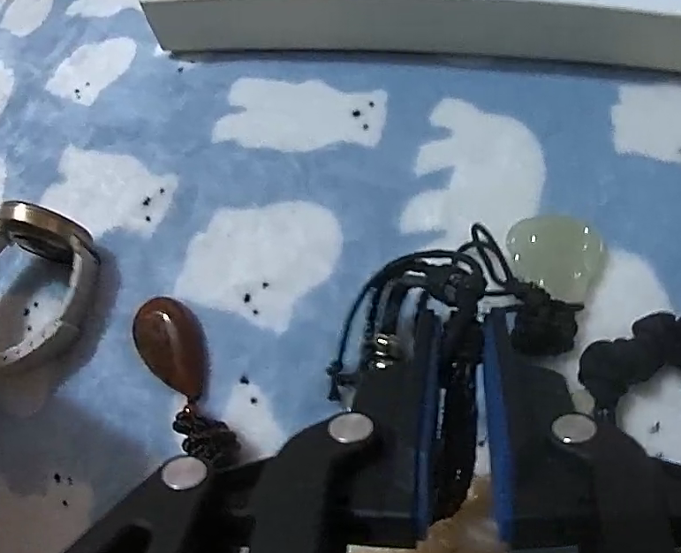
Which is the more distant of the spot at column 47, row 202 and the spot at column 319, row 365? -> The spot at column 47, row 202 is the farther one.
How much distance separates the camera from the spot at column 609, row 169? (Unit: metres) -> Maybe 0.188 m.
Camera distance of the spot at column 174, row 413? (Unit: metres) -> That's 0.179 m.
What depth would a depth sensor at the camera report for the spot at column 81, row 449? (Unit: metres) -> The spot at column 81, row 449 sits about 0.179 m away.
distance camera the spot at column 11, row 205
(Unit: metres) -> It's roughly 0.186 m from the lens.
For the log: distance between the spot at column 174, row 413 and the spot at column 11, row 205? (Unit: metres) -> About 0.101 m.
